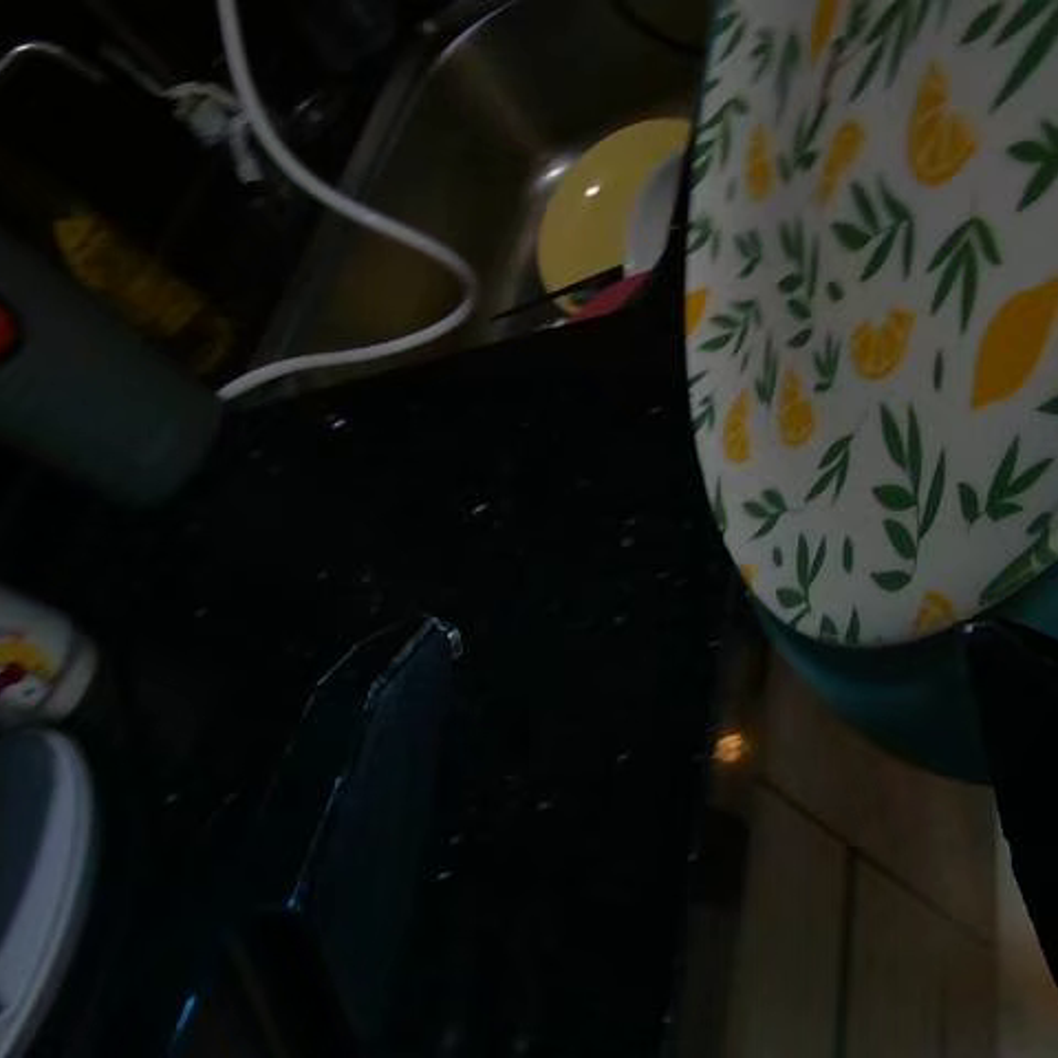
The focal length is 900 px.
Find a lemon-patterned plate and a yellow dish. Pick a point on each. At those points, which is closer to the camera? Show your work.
Lemon-patterned plate: pixel (995, 230), depth ≈ 13.5 cm
Yellow dish: pixel (598, 192), depth ≈ 89.2 cm
Comparison: 13.5 < 89.2
Answer: lemon-patterned plate
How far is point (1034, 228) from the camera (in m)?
0.125
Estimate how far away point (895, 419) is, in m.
0.157
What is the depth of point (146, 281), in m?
0.667
